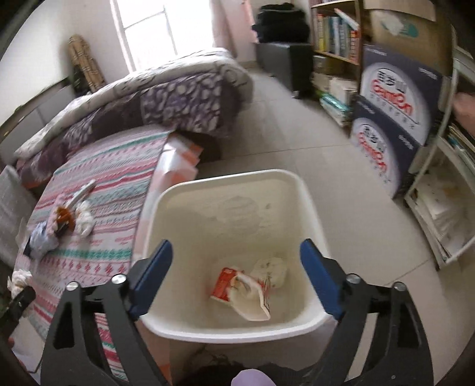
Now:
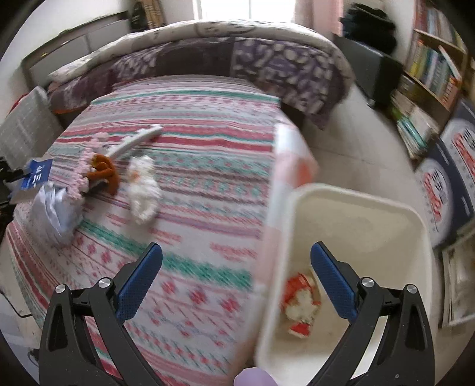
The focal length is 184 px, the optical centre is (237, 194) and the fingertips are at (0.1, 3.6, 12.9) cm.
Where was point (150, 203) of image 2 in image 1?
[85, 225]
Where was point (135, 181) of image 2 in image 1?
[78, 216]
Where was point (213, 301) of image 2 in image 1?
[114, 269]
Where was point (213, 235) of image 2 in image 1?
[116, 234]
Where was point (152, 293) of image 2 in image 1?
[90, 274]
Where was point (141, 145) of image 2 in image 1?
[84, 196]
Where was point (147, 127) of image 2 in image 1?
[87, 183]
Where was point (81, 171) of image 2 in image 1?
[52, 218]
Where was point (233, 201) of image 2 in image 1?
[127, 212]
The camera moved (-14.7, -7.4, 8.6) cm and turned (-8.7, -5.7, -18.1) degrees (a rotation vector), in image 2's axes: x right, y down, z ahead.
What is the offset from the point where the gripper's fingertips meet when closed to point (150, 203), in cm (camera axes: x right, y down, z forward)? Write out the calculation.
Match in image 1: (85, 225)
Lens distortion: too large to triangulate
Depth ≈ 17.4 cm
Right of the camera ≈ -9.0 cm
Down from the camera ≈ 0.9 cm
From the fingertips = (right, down, depth) - fingertips = (-9.0, 0.9, 17.4) - (0.1, 3.6, 12.9) = (-9.1, -2.7, 4.5) cm
Would the fingertips close on that exact spot? no
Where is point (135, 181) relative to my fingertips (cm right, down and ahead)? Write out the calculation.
Match in image 1: (78, 216)
Lens distortion: too large to triangulate
Depth ≈ 17.7 cm
Right of the camera ≈ -11.1 cm
Down from the camera ≈ -1.4 cm
From the fingertips = (right, down, depth) - fingertips = (-11.1, -1.4, 17.7) - (0.1, 3.6, 12.9) = (-11.2, -5.0, 4.8) cm
Would the fingertips close on that exact spot? no
